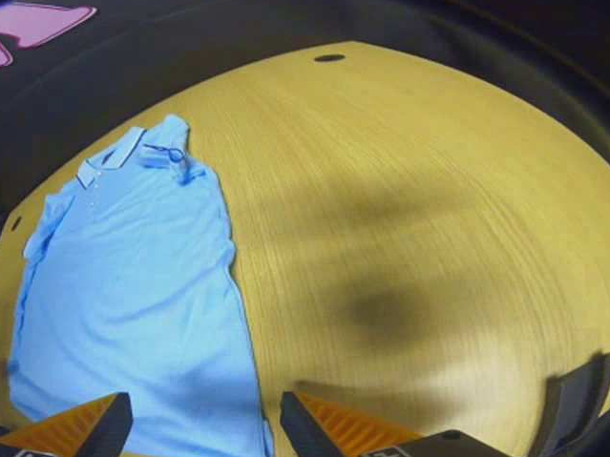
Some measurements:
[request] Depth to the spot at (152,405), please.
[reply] around 7.3 inches
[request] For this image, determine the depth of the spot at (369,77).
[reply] around 13.3 inches
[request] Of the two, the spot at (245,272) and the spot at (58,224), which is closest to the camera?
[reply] the spot at (245,272)
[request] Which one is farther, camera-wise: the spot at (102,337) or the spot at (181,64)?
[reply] the spot at (181,64)
